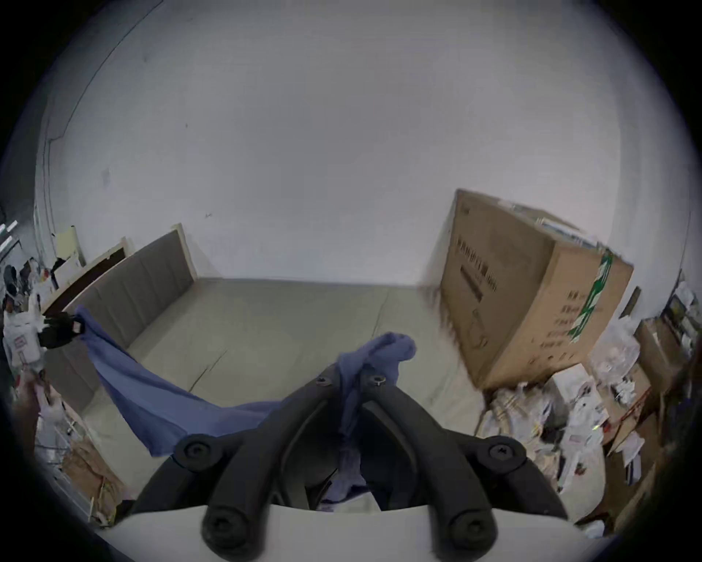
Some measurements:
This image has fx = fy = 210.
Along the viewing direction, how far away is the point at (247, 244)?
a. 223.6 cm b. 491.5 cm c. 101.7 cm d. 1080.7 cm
c
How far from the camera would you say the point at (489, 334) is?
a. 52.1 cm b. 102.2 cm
a
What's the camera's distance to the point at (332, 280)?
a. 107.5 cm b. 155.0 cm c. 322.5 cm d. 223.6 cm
a
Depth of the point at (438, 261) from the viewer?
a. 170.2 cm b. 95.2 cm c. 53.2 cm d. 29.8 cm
b
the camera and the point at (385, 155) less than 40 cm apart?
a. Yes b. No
b
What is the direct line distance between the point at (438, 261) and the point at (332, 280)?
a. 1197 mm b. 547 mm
b
